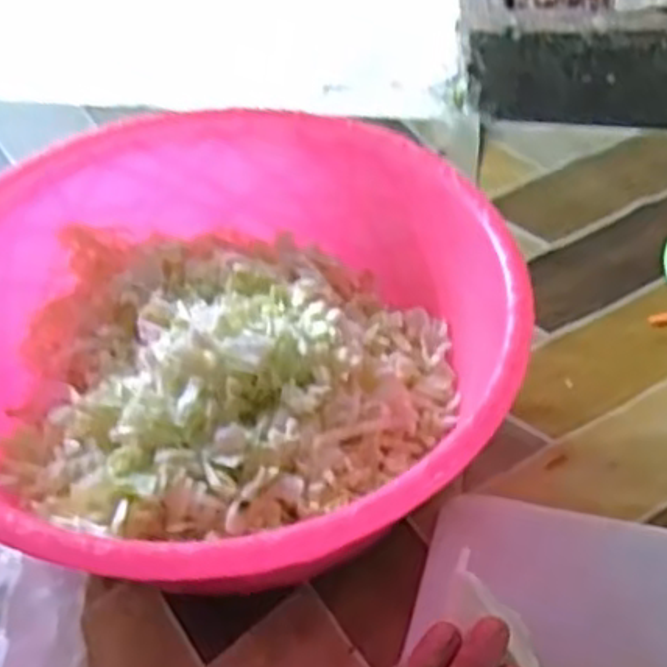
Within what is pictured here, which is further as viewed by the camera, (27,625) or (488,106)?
(488,106)

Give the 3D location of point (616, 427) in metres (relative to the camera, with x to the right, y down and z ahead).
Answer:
(0.132, 0.044, 0.446)

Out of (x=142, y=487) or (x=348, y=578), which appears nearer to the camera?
(x=142, y=487)

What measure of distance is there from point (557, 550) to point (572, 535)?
1.1cm

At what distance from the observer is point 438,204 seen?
43.9 cm

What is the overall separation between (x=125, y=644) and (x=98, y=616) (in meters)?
0.017

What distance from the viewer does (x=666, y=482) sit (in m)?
0.427

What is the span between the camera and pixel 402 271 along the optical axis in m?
0.473

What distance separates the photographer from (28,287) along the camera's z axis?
46.8cm

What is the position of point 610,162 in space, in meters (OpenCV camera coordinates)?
(0.162, -0.099, 0.572)

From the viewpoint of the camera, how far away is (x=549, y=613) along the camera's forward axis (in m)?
0.373

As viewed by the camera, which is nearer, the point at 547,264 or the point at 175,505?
the point at 175,505

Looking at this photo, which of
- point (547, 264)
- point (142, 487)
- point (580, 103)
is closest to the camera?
point (142, 487)

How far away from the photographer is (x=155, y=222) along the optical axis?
0.490 m

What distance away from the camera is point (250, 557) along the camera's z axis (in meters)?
0.313

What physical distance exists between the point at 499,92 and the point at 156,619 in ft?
5.966

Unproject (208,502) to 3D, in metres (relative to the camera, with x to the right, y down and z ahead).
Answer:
(-0.046, 0.063, 0.368)

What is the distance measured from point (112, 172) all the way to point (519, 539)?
0.250 m

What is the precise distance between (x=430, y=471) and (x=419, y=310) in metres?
0.145

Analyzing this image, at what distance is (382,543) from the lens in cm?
41.0

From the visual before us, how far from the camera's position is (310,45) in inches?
91.96

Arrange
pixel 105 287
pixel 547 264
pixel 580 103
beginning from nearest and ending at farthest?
pixel 105 287
pixel 547 264
pixel 580 103

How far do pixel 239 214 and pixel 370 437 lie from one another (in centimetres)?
15.7
